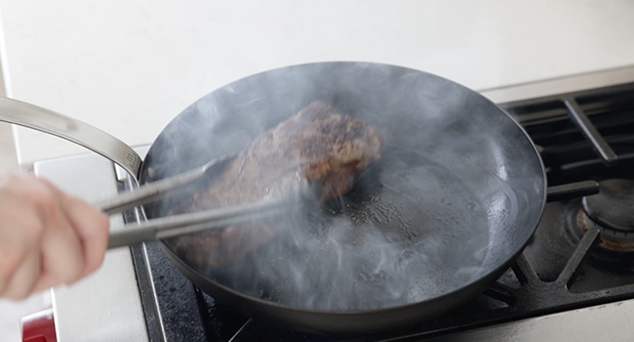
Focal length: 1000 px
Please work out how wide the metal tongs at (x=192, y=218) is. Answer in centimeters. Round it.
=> 4 cm
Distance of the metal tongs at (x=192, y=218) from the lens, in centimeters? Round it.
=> 64 cm
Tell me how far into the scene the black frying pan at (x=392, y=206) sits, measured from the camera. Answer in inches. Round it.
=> 31 in
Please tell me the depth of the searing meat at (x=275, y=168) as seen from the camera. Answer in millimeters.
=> 748 mm
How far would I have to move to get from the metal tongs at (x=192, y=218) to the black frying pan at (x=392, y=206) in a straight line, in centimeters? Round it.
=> 20 cm
